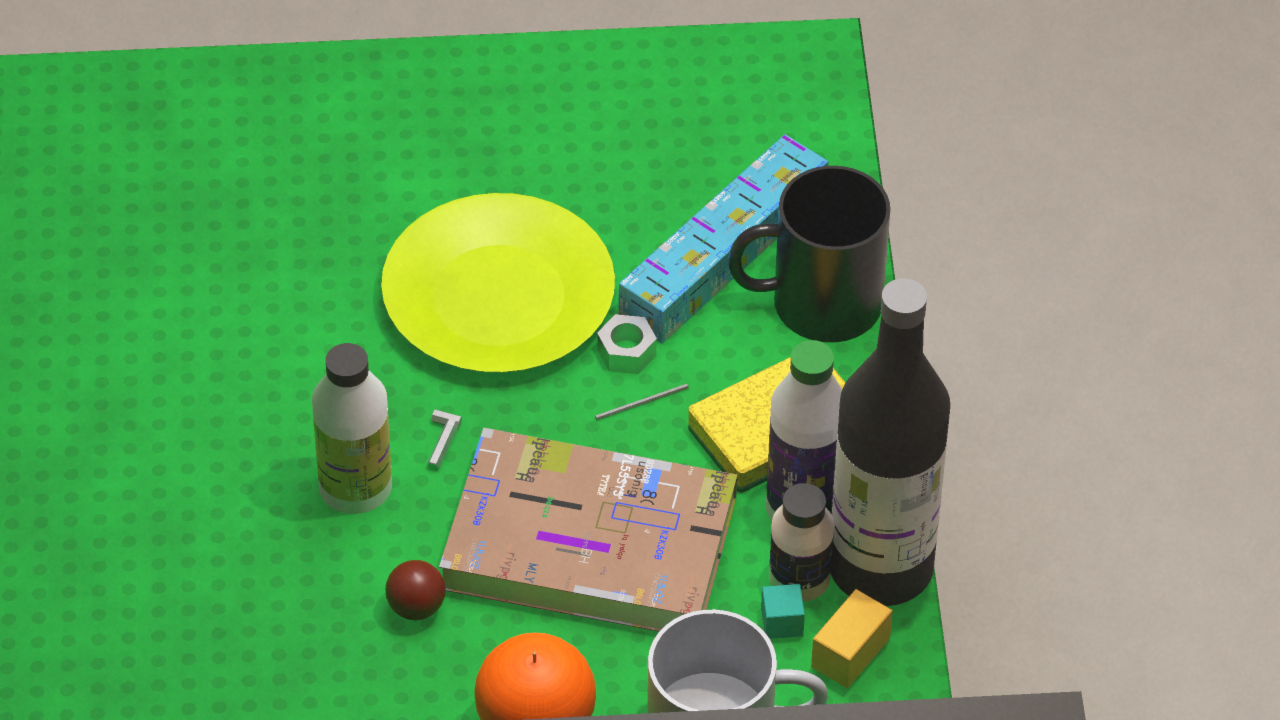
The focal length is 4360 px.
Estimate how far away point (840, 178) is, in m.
3.241
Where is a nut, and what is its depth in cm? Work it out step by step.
Location: (623, 332)
Edge pixels: (597, 341), (656, 347)
Apparent size = √((656 - 597)² + (347 - 341)²) = 59 px
Physical size ≈ 4.4 cm
Distance = focal length × physical size / apparent size = 4360 × 4.4 / 59 = 325.2 cm
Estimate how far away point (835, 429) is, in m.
3.068
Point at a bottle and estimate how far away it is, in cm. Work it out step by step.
Location: (351, 433)
Edge pixels: (314, 431), (388, 425)
Apparent size = √((388 - 314)² + (431 - 425)²) = 74 px
Physical size ≈ 5.3 cm
Distance = focal length × physical size / apparent size = 4360 × 5.3 / 74 = 312.3 cm
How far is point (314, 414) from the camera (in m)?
3.099
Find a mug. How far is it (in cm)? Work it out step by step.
Location: (825, 253)
Edge pixels: (777, 310), (886, 195)
Apparent size = √((886 - 777)² + (310 - 195)²) = 158 px
Physical size ≈ 12.3 cm
Distance = focal length × physical size / apparent size = 4360 × 12.3 / 158 = 339.4 cm
